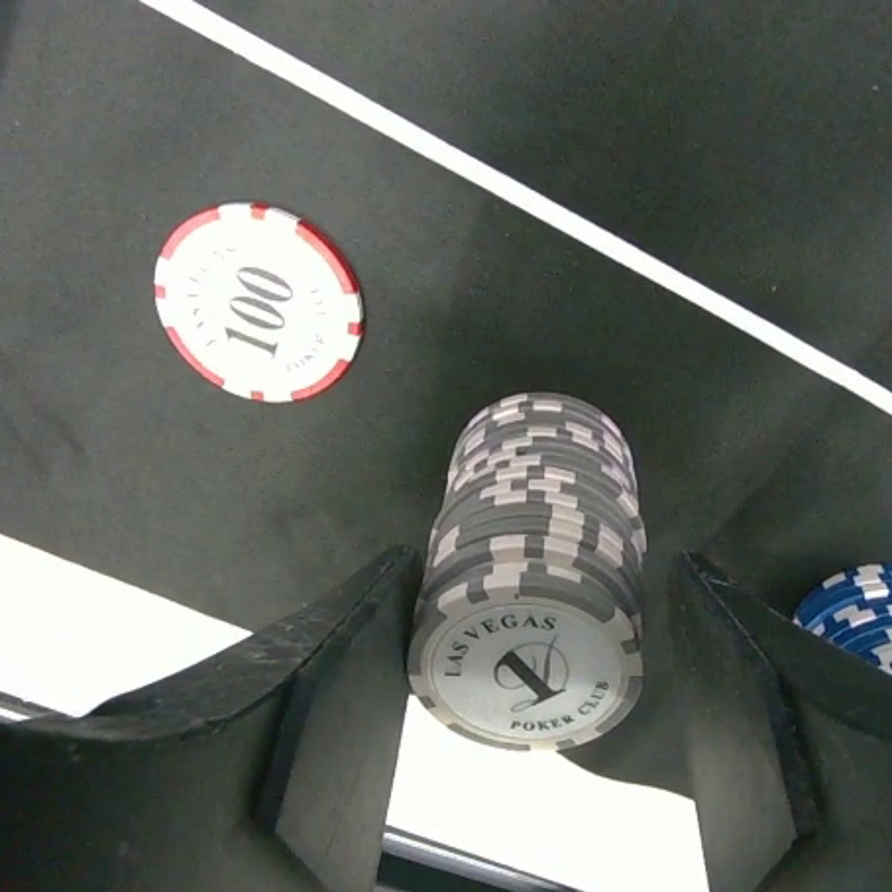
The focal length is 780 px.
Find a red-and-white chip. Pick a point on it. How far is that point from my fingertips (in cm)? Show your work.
Where the fingertips would meet: pixel (544, 566), depth ≈ 14.9 cm
Red-and-white chip: pixel (260, 305), depth ≈ 15.0 cm
Forward = object depth - fingertip depth = 15.0 - 14.9 = 0.1 cm
Right of the fingertips ≈ -5.5 cm
Down from the fingertips ≈ -5.1 cm
Total distance = √(forward² + right² + down²) = √(0.1² + (-5.5)² + (-5.1)²) = 7.5 cm
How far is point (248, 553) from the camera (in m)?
0.19
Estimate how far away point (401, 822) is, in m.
0.24
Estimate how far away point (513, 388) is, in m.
0.16
